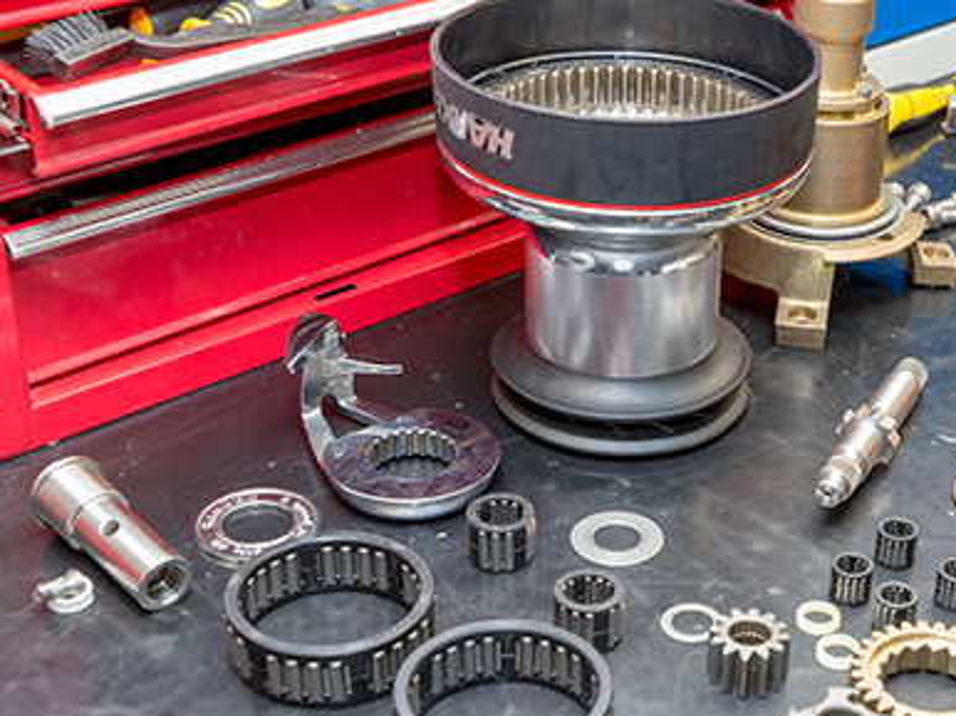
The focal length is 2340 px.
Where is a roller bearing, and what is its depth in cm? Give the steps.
Location: (323, 578)
Edges: (229, 652), (432, 583)
Apparent size = sqrt((432 - 229)^2 + (652 - 583)^2) = 214 px
Real size ≈ 9.0 cm
Depth = focal length * real size / apparent size = 2340 * 9.0 / 214 = 98.4 cm
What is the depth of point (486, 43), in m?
1.104
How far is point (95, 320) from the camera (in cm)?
109.1
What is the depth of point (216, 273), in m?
1.128
